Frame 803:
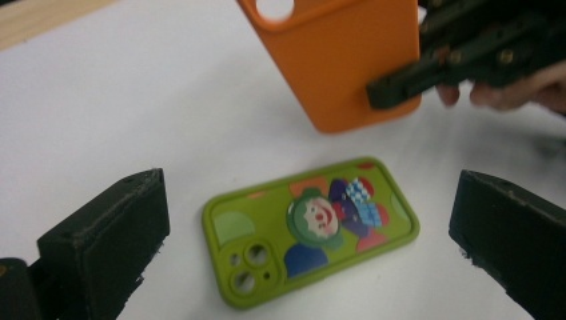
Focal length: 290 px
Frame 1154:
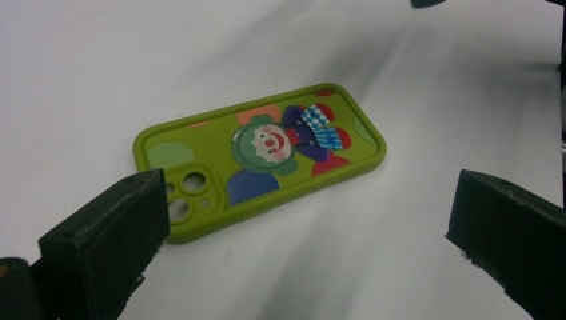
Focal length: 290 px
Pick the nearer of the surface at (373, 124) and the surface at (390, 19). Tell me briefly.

Should be the surface at (373, 124).

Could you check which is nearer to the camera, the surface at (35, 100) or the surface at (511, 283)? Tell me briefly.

The surface at (511, 283) is in front.

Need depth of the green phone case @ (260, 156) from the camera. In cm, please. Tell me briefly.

Estimated at 17.7cm.

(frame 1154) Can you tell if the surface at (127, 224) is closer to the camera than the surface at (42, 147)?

Yes.

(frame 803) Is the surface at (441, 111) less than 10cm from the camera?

No.

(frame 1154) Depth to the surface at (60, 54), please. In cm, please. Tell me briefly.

That's 22.5cm.

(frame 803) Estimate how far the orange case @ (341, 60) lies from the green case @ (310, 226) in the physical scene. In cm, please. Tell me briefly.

Roughly 11.1cm in a straight line.

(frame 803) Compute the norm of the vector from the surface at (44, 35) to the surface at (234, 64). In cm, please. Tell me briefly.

roughly 17.9cm

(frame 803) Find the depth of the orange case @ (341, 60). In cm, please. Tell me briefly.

The depth is 15.5cm.

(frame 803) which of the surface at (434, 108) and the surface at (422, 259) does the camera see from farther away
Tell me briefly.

The surface at (434, 108) is deeper.

